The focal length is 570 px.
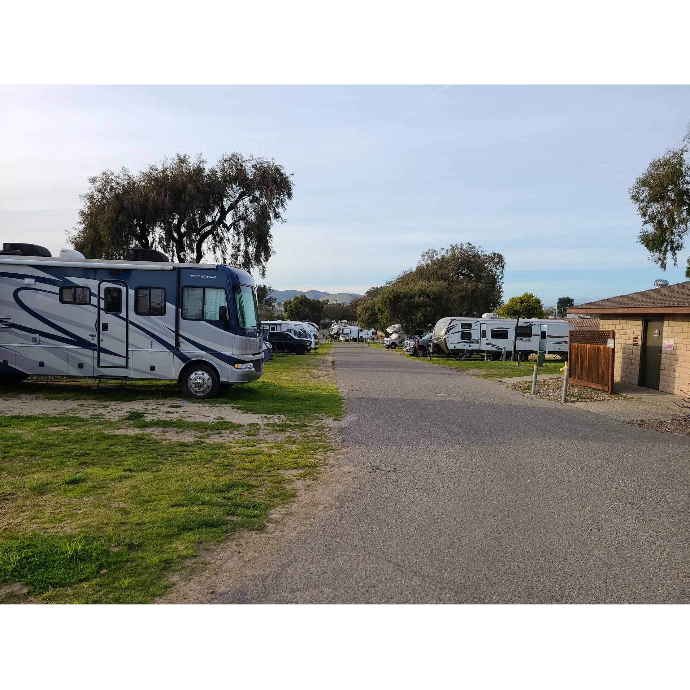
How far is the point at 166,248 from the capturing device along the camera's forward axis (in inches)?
1073

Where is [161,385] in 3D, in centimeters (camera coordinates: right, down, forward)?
(-471, 105, 1450)

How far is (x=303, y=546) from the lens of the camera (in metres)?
4.51

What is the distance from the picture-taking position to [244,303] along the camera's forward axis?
1271 centimetres

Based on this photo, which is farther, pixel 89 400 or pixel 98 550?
pixel 89 400

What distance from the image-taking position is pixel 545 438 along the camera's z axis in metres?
9.42

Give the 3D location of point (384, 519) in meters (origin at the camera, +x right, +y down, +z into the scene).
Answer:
(0.36, 1.60, 5.18)

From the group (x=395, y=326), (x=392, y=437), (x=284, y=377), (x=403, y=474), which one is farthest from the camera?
(x=395, y=326)

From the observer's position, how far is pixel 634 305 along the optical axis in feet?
57.8

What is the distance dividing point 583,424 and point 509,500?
19.6ft

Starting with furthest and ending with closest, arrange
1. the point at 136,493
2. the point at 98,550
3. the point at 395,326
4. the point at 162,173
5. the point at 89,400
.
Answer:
the point at 395,326 > the point at 162,173 > the point at 89,400 > the point at 136,493 > the point at 98,550

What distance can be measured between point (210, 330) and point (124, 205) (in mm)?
16453

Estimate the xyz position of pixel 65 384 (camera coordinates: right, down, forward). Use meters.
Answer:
(-6.95, 0.99, 14.04)

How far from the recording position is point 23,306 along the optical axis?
12.4 metres

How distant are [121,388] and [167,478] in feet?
26.9

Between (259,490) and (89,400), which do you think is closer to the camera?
(259,490)

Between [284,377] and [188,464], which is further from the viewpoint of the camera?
[284,377]

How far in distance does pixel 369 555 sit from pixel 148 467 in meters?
3.38

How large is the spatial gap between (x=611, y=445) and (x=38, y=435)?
8679 mm

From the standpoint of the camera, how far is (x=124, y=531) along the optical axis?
4626 millimetres

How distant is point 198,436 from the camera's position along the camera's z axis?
8.55m

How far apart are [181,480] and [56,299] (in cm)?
810

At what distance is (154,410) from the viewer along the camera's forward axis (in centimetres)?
1064
